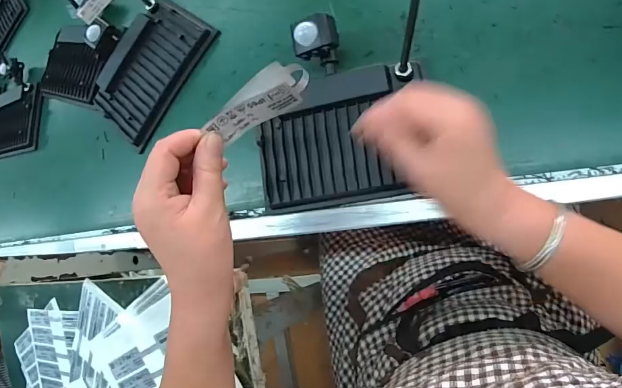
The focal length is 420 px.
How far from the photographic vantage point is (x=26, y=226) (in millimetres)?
626

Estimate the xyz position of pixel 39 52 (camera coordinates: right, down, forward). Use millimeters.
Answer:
(-556, -285, 670)

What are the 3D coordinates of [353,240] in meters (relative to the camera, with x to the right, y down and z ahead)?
(0.068, 0.076, 0.661)

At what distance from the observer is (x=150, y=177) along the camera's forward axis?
0.834 feet

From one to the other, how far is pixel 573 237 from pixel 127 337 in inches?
18.86

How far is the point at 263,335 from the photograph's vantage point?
52.5 centimetres

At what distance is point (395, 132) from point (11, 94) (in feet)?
2.44

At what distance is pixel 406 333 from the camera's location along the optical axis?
40.7 cm

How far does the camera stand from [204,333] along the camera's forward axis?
26.3 cm

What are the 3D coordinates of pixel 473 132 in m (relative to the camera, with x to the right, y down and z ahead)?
(0.112, -0.044, 0.268)

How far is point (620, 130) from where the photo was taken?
31.2cm

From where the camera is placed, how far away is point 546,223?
27.0cm

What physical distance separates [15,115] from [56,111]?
108mm

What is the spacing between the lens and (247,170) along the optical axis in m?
0.44

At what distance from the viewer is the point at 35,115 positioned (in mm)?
612

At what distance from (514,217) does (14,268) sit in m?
0.47
